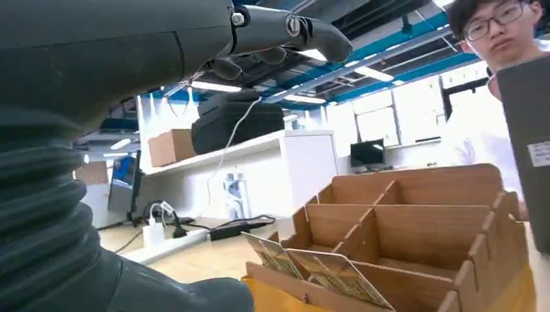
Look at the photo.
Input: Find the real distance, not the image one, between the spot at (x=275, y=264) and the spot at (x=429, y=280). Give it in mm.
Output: about 144 millimeters
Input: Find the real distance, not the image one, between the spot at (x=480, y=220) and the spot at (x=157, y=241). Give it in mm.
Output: about 635 millimeters
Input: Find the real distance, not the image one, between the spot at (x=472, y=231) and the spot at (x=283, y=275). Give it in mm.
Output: about 166 millimeters
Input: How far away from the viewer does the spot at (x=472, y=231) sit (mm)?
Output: about 226 millimeters
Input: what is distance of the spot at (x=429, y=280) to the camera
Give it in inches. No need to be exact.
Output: about 7 inches
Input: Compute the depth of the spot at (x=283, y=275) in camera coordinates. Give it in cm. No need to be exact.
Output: about 26 centimeters
